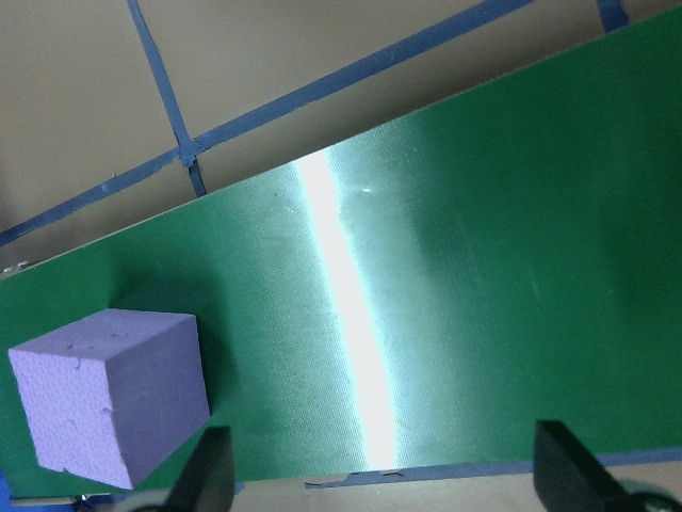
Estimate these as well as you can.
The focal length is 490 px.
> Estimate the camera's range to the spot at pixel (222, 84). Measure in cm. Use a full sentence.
Relative to the camera, the spot at pixel (222, 84) sits at a depth of 29.7 cm.
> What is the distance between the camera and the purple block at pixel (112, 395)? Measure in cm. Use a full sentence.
Measured from the camera, the purple block at pixel (112, 395) is 21.0 cm away.
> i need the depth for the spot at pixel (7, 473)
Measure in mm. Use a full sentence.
Measured from the camera, the spot at pixel (7, 473) is 353 mm away.
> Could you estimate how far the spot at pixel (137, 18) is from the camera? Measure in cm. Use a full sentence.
The camera is separated from the spot at pixel (137, 18) by 30.9 cm.
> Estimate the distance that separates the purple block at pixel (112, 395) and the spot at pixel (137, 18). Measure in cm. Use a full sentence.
In the real scene, the purple block at pixel (112, 395) and the spot at pixel (137, 18) are separated by 23.3 cm, point to point.
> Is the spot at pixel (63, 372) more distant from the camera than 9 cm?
Yes.
